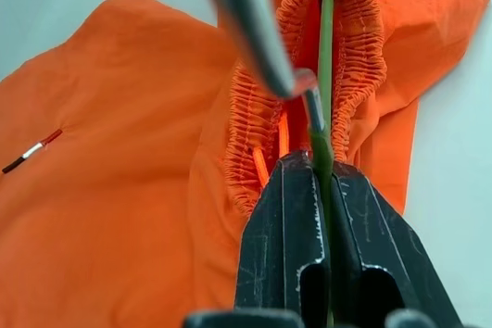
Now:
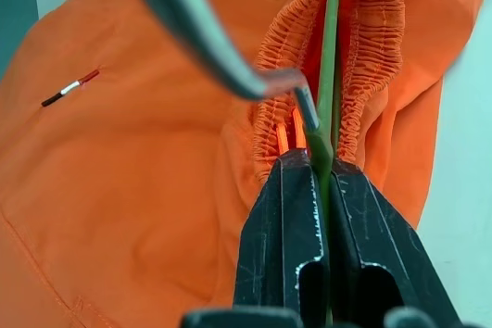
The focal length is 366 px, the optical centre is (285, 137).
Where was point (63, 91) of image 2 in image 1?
[25, 155]
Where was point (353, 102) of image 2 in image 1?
moved
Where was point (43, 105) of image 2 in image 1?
[3, 171]
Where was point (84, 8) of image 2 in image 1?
[43, 67]
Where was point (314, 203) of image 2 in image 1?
on the gripper
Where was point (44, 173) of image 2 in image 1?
[9, 245]
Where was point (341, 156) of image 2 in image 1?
hidden
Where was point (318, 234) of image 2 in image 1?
on the gripper
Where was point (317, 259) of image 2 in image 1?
on the gripper
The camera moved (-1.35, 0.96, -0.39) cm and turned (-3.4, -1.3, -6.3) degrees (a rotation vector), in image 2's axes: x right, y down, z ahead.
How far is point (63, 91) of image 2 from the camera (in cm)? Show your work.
Match in image 1: (25, 155)
Lens distortion: too large to triangulate
Estimated depth ≈ 21.9 cm
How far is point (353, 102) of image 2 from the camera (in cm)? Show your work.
Match in image 1: it moved, so can't triangulate
Estimated depth ≈ 12.6 cm
